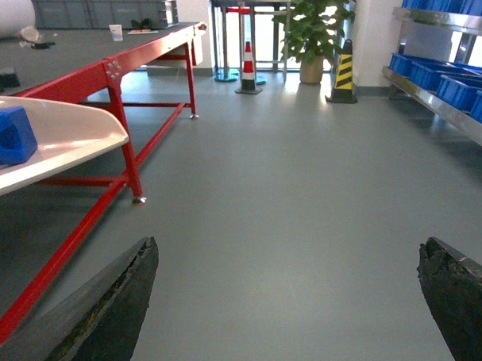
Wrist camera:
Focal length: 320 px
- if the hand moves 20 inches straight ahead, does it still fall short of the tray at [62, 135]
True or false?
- false
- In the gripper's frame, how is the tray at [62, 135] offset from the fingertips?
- left by 8.3 inches, down by 2.1 inches, forward by 8.5 inches
